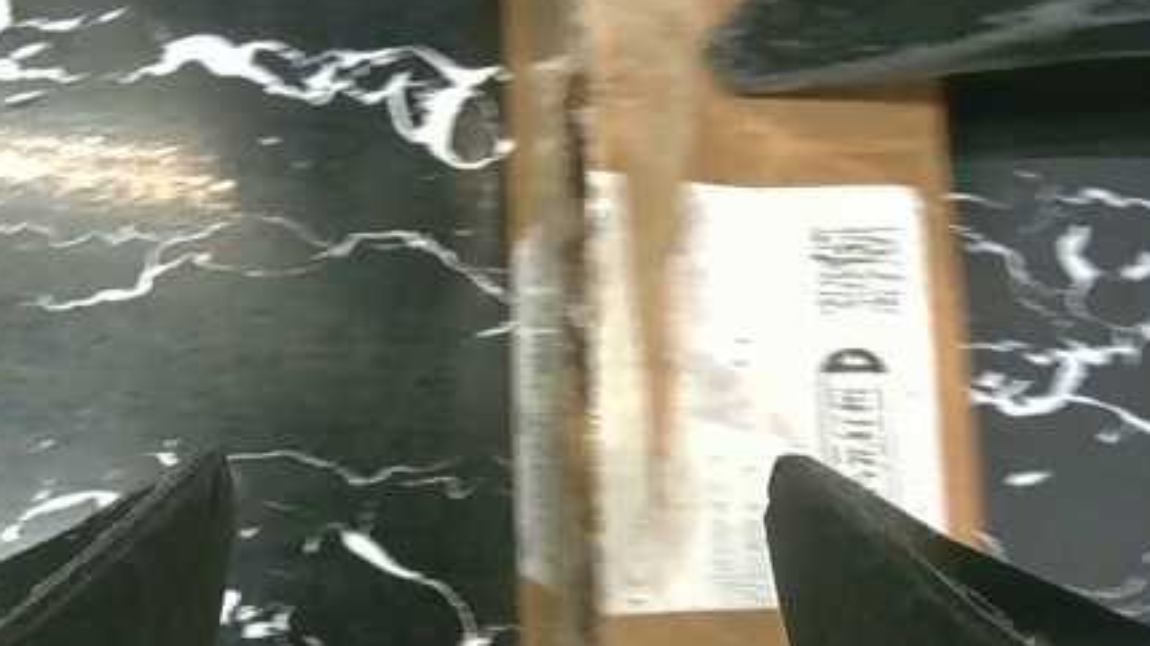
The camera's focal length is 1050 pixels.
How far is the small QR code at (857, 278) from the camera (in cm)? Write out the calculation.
Real size ≈ 1.5 cm
Edges: (857, 229), (857, 309)
Apparent size = 309 − 229 = 80 px
Distance from the camera = focal length × real size / apparent size = 1050 × 1.5 / 80 = 19.7 cm
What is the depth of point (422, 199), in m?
0.250
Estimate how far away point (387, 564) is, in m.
0.239
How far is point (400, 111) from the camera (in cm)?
25.1
